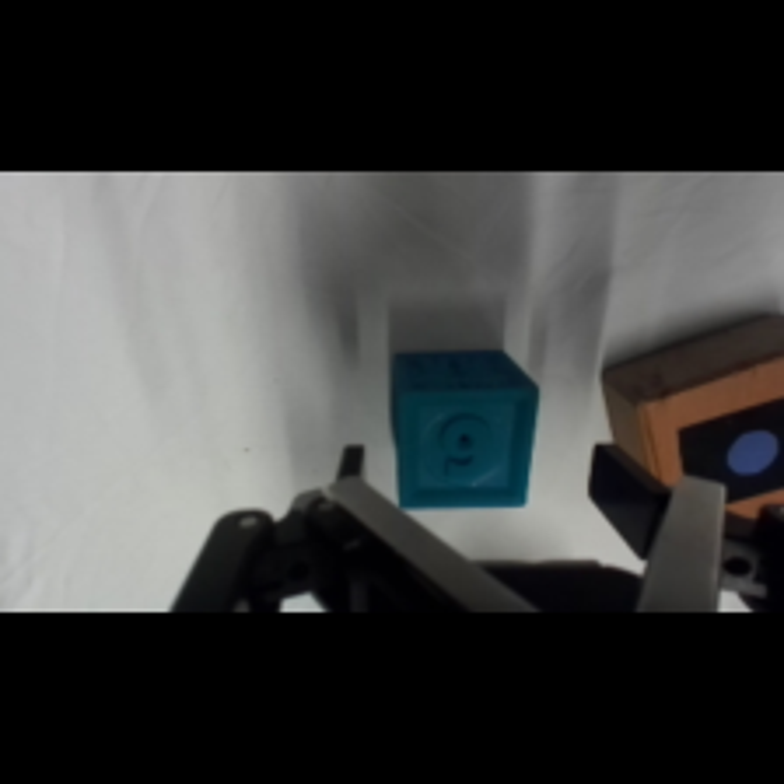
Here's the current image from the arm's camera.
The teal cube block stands 4.9 cm high.
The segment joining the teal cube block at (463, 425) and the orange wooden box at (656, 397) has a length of 8.6 cm.
